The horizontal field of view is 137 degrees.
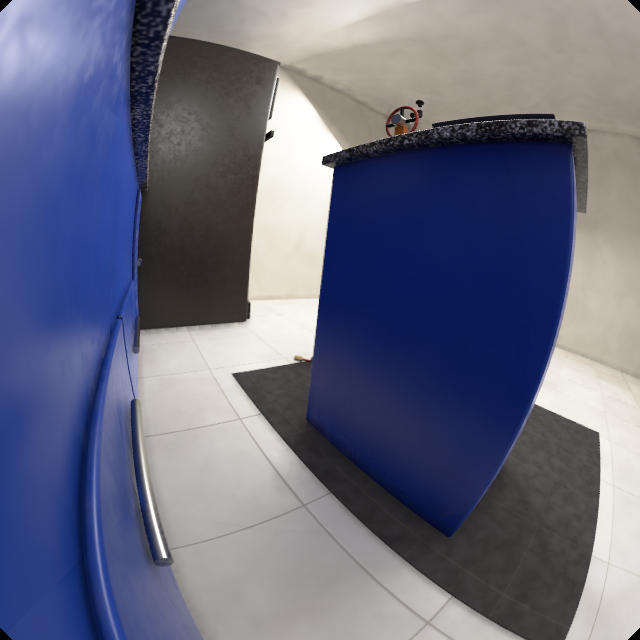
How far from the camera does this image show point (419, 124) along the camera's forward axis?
296.0 centimetres

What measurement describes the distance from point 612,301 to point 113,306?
3.745 meters

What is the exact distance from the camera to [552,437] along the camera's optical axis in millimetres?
745

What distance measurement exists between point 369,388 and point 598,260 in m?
3.154

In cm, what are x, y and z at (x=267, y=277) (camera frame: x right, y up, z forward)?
(-53.9, 43.6, 268.9)

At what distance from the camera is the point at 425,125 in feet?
9.658

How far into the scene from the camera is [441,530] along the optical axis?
44.0cm

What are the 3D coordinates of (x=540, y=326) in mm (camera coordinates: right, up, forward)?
(337, -10, 312)

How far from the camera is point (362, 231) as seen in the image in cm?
60.8

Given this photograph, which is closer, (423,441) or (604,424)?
(423,441)

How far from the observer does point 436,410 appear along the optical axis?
47.5cm

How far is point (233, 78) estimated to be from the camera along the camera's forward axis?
1.249 metres

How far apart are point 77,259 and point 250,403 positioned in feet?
2.686

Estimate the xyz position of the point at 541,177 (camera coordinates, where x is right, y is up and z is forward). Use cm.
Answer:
(34.6, 22.3, 27.3)

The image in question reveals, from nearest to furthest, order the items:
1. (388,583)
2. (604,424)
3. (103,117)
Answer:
1. (103,117)
2. (388,583)
3. (604,424)

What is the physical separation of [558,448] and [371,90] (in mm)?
3679

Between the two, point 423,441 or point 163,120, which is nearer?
point 423,441

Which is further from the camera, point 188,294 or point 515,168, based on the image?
point 188,294

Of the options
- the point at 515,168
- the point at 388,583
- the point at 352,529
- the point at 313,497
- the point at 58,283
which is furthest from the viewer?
the point at 313,497

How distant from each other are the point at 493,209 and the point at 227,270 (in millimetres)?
1638

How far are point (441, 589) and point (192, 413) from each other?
884mm

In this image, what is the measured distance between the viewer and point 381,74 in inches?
77.57

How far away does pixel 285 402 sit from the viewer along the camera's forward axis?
0.967 metres
